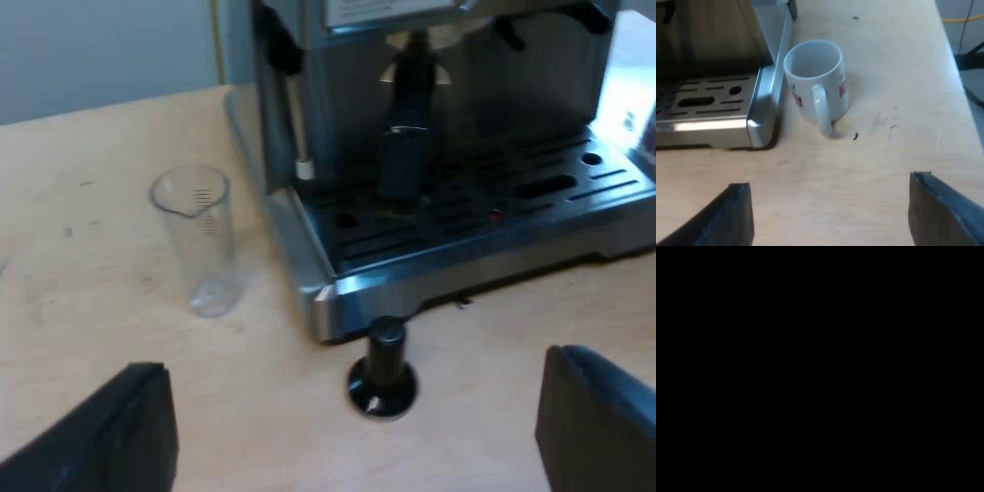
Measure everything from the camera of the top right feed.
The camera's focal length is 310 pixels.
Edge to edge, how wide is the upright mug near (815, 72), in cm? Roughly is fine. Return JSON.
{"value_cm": 8}
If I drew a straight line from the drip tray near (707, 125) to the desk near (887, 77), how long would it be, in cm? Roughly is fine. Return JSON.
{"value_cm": 29}
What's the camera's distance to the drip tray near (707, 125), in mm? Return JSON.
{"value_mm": 428}
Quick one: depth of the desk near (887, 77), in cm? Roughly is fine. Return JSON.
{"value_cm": 51}
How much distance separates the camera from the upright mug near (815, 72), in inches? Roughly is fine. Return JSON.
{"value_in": 19}
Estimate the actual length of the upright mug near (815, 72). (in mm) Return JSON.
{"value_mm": 138}
